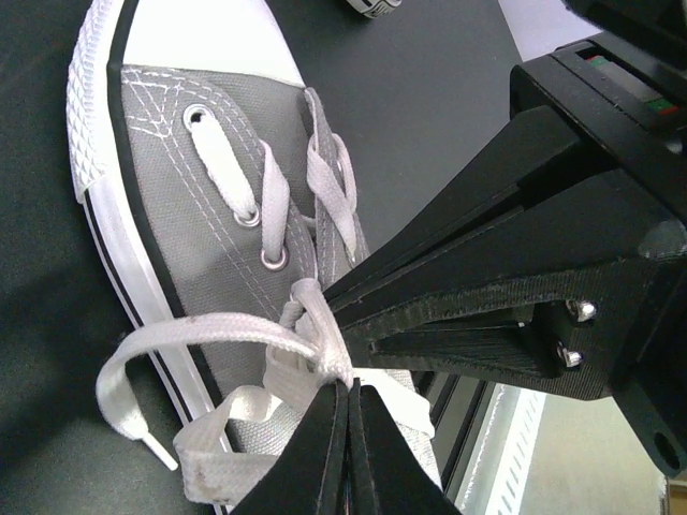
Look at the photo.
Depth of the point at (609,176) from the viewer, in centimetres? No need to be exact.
8 centimetres

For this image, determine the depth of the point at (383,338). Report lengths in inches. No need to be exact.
4 inches

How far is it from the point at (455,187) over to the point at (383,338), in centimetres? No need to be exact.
4 centimetres

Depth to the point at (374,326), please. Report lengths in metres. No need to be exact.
0.10 metres

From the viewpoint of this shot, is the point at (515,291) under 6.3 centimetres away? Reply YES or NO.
NO

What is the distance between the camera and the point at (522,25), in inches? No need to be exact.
22 inches

